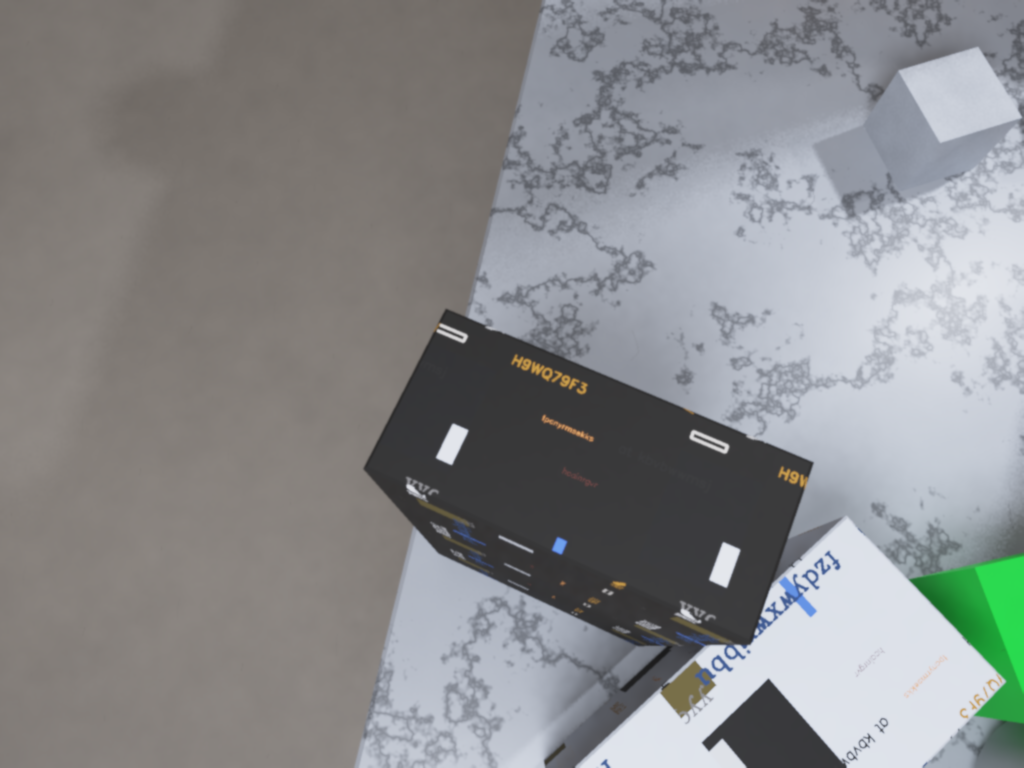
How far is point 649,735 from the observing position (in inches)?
9.47

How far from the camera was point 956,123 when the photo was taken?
1.124 ft

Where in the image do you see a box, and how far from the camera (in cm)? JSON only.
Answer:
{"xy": [587, 490], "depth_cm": 16.8}

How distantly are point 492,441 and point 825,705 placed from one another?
14.7cm

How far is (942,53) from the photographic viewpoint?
400 mm

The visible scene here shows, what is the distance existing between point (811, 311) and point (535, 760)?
0.219m

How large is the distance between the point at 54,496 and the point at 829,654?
1044mm

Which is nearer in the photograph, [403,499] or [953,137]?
[403,499]

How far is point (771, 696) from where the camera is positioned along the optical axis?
24.4 cm

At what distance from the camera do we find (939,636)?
0.248 metres

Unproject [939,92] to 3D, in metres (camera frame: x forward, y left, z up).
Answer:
(0.347, -0.183, 0.125)

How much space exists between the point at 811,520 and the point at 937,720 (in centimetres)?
10.0

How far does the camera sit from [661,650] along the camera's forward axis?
1.034ft

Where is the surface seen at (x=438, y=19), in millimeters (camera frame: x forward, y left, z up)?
(1261, 114, 566)

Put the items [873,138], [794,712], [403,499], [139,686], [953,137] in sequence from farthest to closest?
[139,686] → [873,138] → [953,137] → [794,712] → [403,499]

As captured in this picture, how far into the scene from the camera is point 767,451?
0.559 ft

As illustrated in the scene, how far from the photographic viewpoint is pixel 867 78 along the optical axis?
396 millimetres
